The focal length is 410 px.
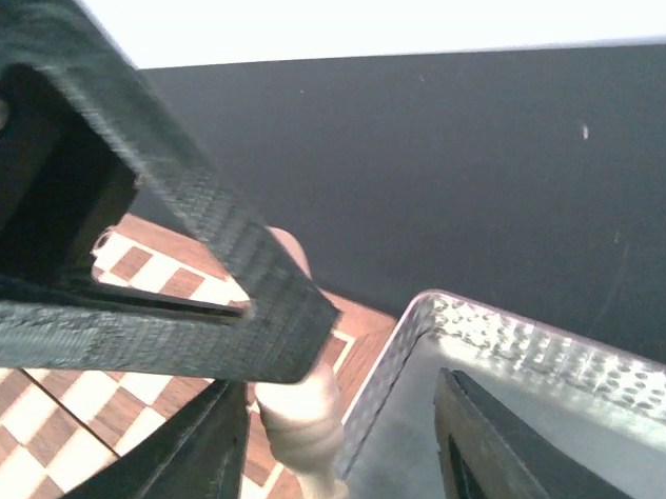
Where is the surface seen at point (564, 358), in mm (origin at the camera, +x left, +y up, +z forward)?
(-115, -54, 205)

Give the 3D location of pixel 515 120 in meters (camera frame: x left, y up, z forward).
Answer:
(-0.163, 0.115, 0.366)

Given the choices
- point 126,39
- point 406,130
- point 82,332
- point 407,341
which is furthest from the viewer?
point 126,39

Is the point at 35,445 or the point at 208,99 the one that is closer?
the point at 35,445

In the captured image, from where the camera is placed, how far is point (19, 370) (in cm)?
28.7

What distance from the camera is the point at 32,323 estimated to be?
0.060 m

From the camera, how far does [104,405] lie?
253 mm

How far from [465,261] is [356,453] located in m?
0.145

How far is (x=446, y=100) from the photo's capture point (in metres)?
0.409

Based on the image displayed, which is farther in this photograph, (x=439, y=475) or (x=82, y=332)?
(x=439, y=475)

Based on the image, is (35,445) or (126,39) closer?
(35,445)

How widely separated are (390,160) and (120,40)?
562 mm

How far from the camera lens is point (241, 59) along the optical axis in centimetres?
61.1

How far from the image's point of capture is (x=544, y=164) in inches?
12.82

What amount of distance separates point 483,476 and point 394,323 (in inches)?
6.76

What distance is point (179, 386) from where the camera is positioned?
0.818 ft

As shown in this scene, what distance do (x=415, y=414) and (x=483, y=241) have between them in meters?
0.132

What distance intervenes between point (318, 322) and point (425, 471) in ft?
0.583

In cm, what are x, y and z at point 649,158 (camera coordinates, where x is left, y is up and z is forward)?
(-23.6, 6.8, 30.5)

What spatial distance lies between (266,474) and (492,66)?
16.77 inches

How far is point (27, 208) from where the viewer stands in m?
0.074

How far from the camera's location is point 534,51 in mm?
428

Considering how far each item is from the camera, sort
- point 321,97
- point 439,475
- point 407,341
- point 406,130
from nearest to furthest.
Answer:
point 439,475
point 407,341
point 406,130
point 321,97
